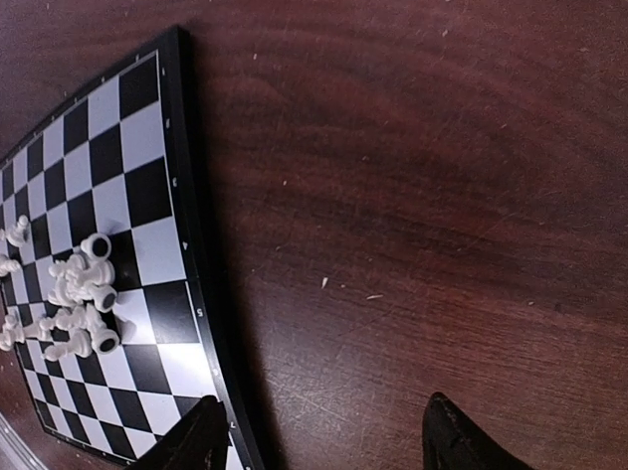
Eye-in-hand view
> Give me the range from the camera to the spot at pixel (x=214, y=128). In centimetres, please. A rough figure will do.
17 cm.
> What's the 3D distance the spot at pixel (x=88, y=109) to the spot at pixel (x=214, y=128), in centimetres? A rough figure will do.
About 10 cm.
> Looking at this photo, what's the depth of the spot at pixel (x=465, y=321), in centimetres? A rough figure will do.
It's about 14 cm away.
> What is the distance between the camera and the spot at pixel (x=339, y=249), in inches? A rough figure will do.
It's 6 in away.
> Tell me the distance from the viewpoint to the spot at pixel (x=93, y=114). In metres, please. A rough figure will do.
0.17 m, roughly.
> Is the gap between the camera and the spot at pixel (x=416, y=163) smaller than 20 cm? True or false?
true
